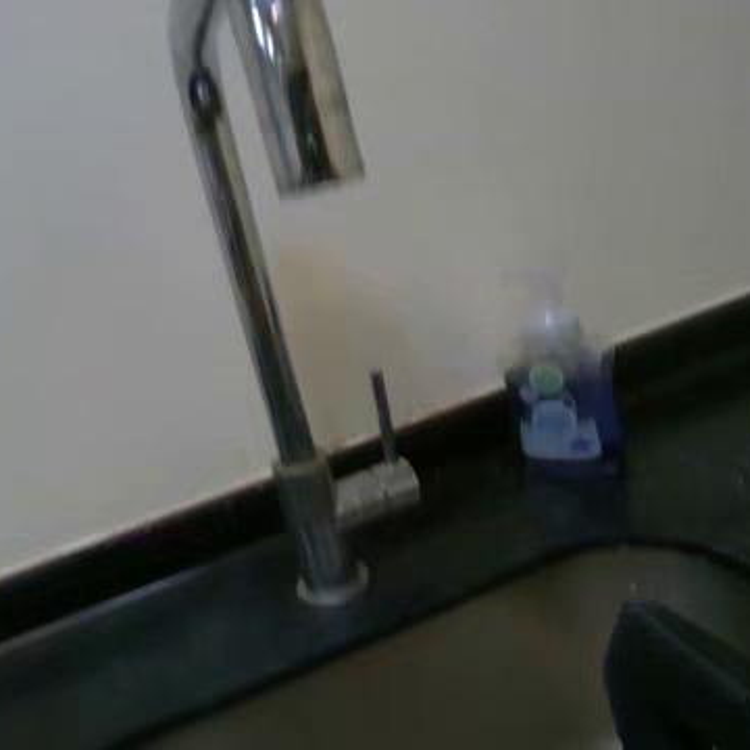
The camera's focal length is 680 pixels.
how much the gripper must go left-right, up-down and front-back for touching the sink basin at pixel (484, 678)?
11.0cm right, 24.7cm down and 18.1cm forward
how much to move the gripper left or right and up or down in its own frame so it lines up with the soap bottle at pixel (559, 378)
19.6cm right and 15.6cm down
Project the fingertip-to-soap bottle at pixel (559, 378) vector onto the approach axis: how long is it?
36.4cm
